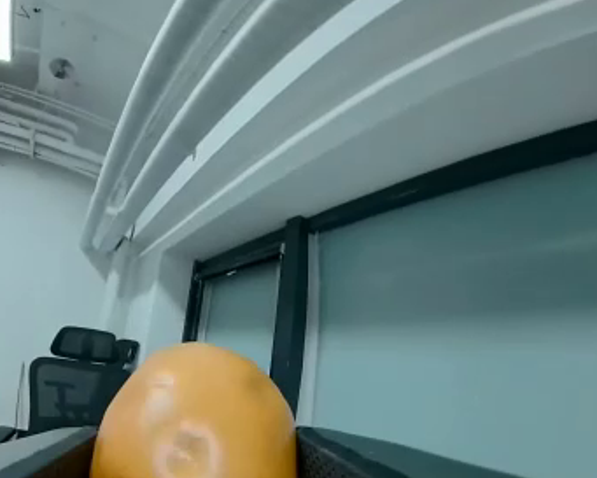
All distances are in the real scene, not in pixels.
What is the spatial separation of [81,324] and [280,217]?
2.343 metres

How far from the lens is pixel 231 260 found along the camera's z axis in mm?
1617

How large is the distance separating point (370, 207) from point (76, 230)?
9.205 ft

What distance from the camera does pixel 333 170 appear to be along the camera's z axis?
99.4cm

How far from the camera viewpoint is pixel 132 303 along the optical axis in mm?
2024

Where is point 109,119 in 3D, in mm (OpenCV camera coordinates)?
(-1962, -1469, 2424)

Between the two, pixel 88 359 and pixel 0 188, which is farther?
pixel 0 188

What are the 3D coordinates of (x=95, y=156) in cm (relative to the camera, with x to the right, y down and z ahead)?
(-193.8, -95.2, 215.3)

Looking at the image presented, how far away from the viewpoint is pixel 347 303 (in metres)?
1.079

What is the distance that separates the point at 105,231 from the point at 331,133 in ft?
6.698

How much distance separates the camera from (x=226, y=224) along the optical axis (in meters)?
1.391

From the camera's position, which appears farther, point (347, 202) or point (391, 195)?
point (347, 202)

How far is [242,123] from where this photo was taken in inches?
43.73

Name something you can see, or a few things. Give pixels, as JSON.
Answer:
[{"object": "food", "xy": [193, 466]}]

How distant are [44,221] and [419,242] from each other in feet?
10.256

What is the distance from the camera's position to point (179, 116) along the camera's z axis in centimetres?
101.6

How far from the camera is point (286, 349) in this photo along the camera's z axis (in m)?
1.052

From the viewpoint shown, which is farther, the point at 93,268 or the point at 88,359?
the point at 93,268
